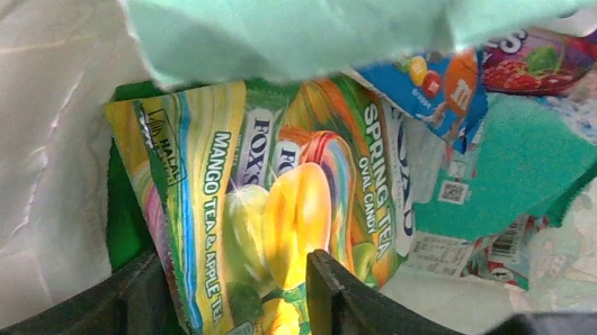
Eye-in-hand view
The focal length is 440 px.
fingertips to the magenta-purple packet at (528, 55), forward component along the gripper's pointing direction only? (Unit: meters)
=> about 0.087 m
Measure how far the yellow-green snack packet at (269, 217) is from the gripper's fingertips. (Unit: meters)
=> about 0.019 m
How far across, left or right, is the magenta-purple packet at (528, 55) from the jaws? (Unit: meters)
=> right: 0.120 m
